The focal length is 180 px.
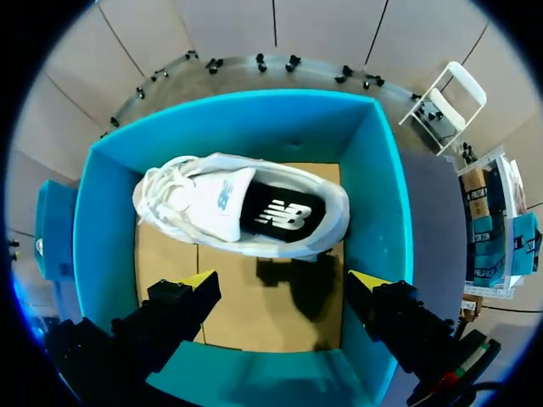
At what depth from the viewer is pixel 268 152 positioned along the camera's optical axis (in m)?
0.23

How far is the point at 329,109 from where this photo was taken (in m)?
0.15

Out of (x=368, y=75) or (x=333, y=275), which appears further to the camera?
(x=368, y=75)

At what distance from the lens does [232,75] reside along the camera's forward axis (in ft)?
4.35

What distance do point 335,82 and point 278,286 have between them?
5.556 ft

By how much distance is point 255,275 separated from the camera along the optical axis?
228 millimetres

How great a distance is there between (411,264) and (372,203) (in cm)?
7.2

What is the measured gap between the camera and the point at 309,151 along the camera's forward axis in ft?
0.74

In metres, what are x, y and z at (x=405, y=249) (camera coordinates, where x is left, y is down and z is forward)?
(-0.087, 0.029, 0.103)

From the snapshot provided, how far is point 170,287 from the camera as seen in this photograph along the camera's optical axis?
2.81 inches

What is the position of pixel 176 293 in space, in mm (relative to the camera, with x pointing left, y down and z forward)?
(50, 40, 66)

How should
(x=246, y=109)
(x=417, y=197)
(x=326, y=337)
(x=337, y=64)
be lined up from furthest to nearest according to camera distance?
1. (x=337, y=64)
2. (x=417, y=197)
3. (x=326, y=337)
4. (x=246, y=109)

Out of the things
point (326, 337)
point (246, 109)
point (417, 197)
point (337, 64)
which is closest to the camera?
point (246, 109)

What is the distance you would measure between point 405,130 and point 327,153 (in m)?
1.49

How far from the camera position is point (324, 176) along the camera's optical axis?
25.4 centimetres

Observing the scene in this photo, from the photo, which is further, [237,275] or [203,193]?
[237,275]

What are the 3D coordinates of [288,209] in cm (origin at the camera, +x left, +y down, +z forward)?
(-0.5, 0.1, 19.9)

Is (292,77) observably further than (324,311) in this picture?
Yes

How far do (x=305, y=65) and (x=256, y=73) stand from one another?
0.49 metres

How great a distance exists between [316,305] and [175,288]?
0.659ft

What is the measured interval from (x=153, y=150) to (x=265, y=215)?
18.3 cm

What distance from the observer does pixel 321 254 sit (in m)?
0.23

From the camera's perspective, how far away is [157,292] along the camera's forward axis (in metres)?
0.06
